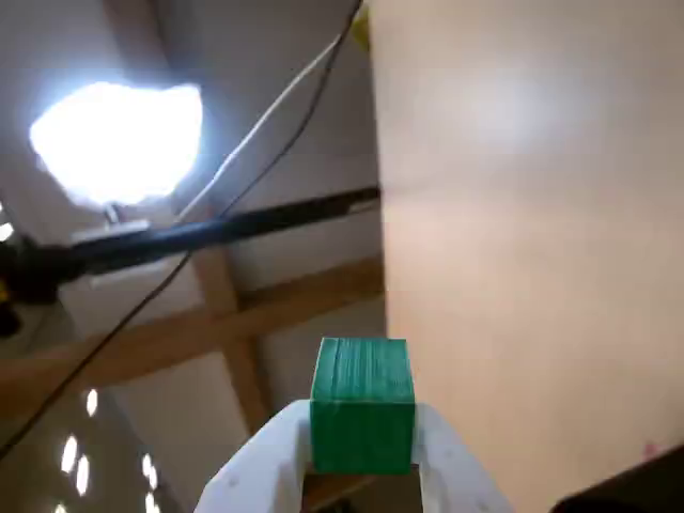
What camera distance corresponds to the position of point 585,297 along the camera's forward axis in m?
0.227

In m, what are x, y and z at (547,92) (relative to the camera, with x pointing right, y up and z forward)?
(0.134, 0.107, 0.211)

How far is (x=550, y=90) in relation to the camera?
0.686ft

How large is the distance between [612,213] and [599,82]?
6.8 centimetres

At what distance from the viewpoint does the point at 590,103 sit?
0.639 feet

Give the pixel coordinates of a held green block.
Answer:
[362,404]

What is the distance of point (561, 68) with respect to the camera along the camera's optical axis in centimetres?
20.2

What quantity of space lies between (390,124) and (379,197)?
2.87 inches

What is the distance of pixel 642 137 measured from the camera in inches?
7.07

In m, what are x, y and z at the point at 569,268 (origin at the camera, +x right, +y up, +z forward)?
(0.159, 0.007, 0.231)

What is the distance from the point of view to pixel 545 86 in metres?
0.211

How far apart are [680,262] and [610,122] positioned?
0.257 ft

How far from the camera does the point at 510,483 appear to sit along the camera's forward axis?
13.11 inches

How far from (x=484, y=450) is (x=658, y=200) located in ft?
0.871

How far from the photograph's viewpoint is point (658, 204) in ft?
0.594
